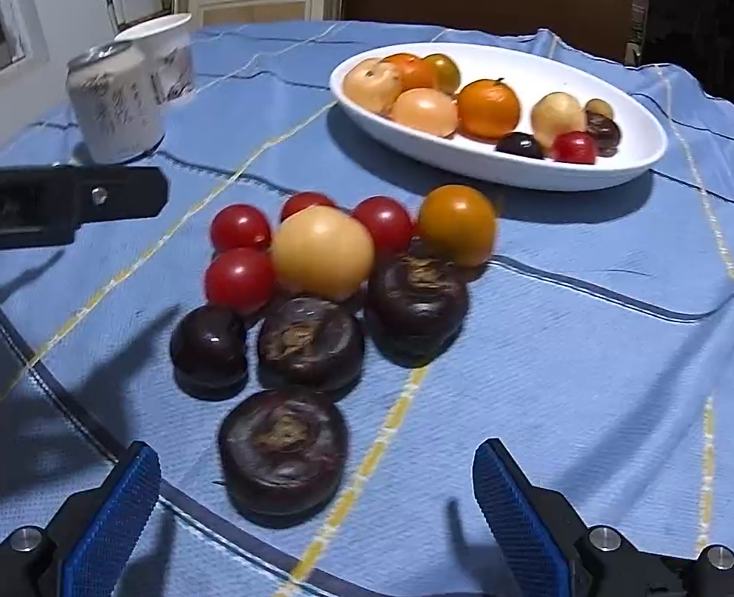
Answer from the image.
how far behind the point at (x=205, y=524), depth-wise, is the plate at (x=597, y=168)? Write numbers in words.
eighty-eight millimetres

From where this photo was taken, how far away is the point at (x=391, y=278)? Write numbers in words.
one hundred eighty-two millimetres

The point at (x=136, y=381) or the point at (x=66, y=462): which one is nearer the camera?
the point at (x=66, y=462)

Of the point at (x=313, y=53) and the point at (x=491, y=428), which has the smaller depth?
the point at (x=491, y=428)

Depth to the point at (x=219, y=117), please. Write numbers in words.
three hundred forty-seven millimetres

